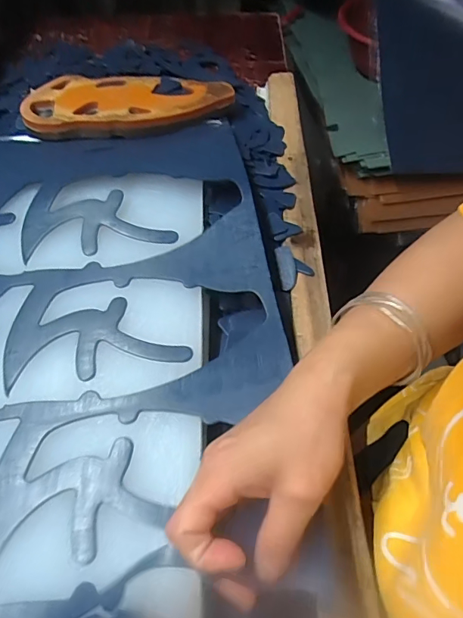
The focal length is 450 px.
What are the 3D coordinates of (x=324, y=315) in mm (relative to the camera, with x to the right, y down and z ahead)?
(80, 6, 387)

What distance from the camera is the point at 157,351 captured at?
33.3 cm

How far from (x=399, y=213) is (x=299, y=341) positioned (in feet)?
2.449

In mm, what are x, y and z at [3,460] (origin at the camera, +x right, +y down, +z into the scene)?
(-145, 96, 286)

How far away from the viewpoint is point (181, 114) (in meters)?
0.499

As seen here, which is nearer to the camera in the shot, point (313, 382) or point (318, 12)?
point (313, 382)

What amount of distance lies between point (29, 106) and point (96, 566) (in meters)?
0.477

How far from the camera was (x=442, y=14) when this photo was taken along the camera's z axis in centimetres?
115.0

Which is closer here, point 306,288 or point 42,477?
point 42,477

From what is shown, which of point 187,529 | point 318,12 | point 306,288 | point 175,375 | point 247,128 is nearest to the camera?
point 187,529

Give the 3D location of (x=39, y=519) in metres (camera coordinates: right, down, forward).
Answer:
(-0.114, 0.125, 0.268)

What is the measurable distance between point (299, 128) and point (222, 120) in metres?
0.105

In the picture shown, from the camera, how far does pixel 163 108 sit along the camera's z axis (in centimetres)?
50.1

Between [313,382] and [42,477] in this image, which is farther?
[42,477]

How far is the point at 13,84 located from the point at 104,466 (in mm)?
585

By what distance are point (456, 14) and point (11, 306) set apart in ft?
4.485

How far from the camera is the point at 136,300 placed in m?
0.360

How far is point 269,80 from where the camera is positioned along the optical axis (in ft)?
2.021

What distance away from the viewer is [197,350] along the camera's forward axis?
0.334 metres

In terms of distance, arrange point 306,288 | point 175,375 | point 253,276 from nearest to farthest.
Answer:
point 175,375 → point 253,276 → point 306,288

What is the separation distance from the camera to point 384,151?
0.923m

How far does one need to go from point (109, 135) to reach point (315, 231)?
251 millimetres

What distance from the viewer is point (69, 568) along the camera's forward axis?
252mm
